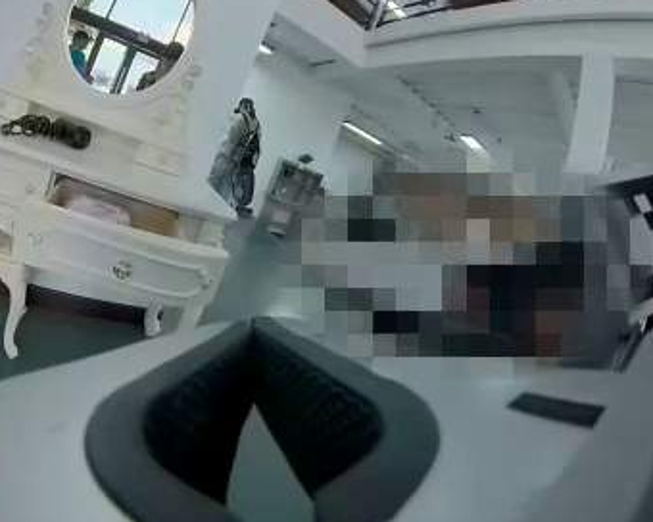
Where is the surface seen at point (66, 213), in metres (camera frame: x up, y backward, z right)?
(0.049, -0.347, -0.414)

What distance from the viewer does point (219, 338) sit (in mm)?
103

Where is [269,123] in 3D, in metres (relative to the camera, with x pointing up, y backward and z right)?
(1.839, -3.544, -0.720)

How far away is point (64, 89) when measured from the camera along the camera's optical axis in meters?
0.564

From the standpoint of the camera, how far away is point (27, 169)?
1.306 feet

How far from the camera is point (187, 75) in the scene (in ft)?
2.597

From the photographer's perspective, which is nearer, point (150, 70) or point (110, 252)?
point (110, 252)

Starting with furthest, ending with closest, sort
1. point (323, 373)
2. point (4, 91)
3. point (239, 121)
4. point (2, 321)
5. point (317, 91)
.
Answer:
point (317, 91), point (239, 121), point (2, 321), point (4, 91), point (323, 373)

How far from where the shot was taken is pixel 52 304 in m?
0.936

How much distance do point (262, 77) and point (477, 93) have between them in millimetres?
2730

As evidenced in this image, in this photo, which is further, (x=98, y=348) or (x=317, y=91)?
(x=317, y=91)

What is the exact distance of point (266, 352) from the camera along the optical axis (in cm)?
11.2

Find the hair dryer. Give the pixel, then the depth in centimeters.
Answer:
(50, 131), 47.8 centimeters

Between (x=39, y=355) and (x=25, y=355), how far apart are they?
0.050 metres

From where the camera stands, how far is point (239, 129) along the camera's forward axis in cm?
280.5

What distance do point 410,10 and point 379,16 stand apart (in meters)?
0.429

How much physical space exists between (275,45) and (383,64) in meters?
1.446

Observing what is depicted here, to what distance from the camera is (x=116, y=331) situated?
1.085 m
